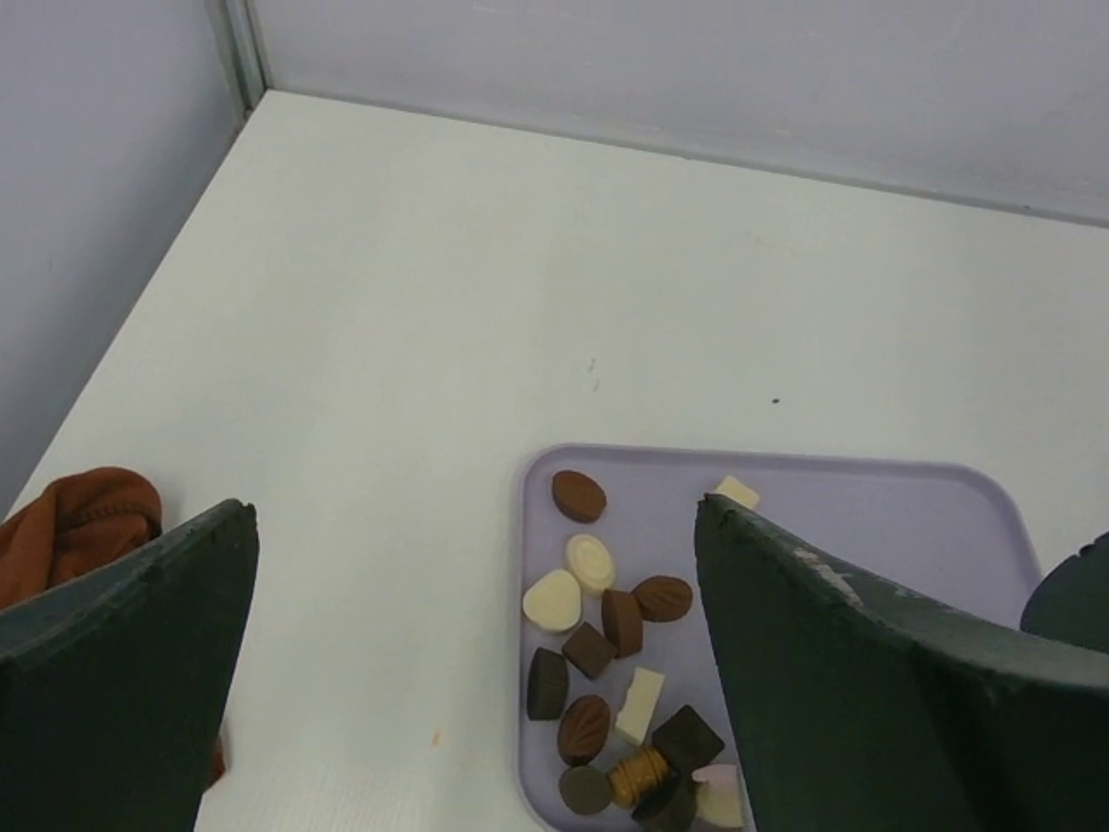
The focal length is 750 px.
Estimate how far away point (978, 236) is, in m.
0.603
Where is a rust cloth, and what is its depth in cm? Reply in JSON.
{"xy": [92, 519], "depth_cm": 39.4}
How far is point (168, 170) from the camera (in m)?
0.612
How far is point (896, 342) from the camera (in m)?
0.539
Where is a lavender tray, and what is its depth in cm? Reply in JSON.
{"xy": [919, 520], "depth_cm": 45.9}
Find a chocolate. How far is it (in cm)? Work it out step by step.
Location: (546, 689)
Endpoints: (547, 649), (547, 720)
Apparent size = 720 - 649 = 71 px
Real size ≈ 3.5 cm
Distance from the camera = focal length × real size / apparent size = 750 × 3.5 / 71 = 37.0 cm
